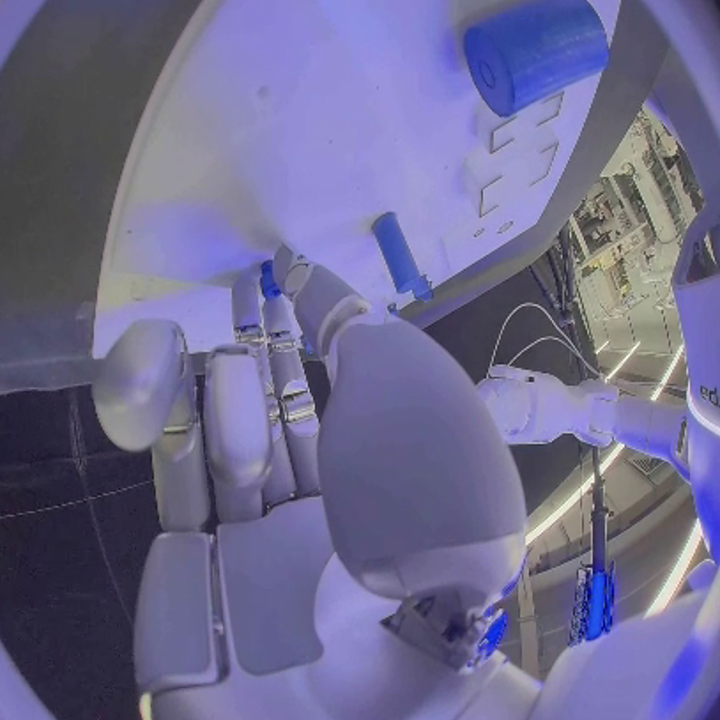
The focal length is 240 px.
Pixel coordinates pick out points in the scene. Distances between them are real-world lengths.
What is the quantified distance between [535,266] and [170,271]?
89.5 cm

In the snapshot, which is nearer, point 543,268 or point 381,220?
point 381,220

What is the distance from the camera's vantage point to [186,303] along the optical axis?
13.7 cm

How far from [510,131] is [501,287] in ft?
2.38

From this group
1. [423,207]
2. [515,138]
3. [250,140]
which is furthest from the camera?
[423,207]

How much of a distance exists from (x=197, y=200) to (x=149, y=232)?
27mm

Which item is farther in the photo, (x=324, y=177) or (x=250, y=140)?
(x=324, y=177)

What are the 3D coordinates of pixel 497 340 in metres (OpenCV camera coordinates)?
(0.459, -0.049, 0.722)

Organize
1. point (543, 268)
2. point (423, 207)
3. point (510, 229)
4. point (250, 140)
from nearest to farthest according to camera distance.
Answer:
point (250, 140), point (423, 207), point (510, 229), point (543, 268)

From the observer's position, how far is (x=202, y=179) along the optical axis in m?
0.07

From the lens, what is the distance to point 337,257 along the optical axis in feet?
0.58

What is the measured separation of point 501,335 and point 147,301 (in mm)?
856

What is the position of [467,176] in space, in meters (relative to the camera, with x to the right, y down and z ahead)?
(0.077, -0.101, 0.139)

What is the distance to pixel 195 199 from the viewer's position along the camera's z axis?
7.8 centimetres

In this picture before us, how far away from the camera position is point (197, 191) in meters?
0.08

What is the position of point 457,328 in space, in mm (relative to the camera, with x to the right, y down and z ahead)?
(330, -85, 772)

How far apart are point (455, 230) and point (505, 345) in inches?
25.21

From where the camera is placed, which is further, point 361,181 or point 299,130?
point 361,181

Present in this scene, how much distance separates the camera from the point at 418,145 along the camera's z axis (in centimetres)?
10.7

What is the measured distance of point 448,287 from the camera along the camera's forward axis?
42.9cm

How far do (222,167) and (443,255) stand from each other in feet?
0.79

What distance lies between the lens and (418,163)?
119 millimetres

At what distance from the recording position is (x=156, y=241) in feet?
0.27
